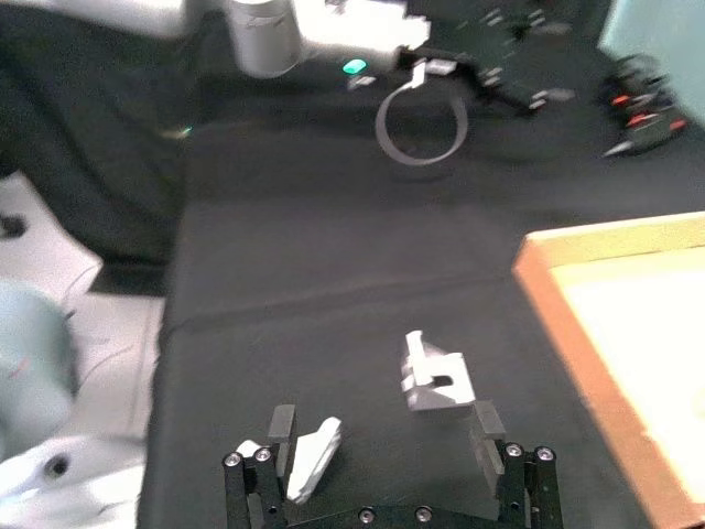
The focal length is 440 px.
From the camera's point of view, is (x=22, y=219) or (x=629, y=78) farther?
(x=22, y=219)

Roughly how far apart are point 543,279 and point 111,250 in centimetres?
119.9

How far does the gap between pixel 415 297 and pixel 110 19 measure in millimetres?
339

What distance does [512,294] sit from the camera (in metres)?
0.34

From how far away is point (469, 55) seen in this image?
359 millimetres

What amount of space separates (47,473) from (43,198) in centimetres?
67.5

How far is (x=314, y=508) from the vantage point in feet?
0.78

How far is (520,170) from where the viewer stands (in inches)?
17.51

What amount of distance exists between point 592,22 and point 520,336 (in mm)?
912

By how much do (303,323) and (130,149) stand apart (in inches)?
34.83

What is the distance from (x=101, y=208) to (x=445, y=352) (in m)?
1.08

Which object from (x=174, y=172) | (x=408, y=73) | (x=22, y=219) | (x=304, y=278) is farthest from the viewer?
(x=22, y=219)

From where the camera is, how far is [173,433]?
0.868 feet

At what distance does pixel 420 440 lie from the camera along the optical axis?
264mm

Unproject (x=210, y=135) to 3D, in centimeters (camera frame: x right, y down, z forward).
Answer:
(-15.3, -14.2, 47.0)

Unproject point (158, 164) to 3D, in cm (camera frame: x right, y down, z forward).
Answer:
(-46.5, -24.2, 103.8)

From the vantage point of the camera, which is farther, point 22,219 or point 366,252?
point 22,219

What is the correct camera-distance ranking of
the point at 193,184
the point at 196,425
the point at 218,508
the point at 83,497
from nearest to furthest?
the point at 218,508, the point at 196,425, the point at 193,184, the point at 83,497

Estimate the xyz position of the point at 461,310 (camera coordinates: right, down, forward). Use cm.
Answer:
(8.3, 3.4, 32.8)

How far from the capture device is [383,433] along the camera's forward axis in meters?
0.27

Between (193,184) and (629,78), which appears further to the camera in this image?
(629,78)

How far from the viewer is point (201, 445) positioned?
26.0 centimetres

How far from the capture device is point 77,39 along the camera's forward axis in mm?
810
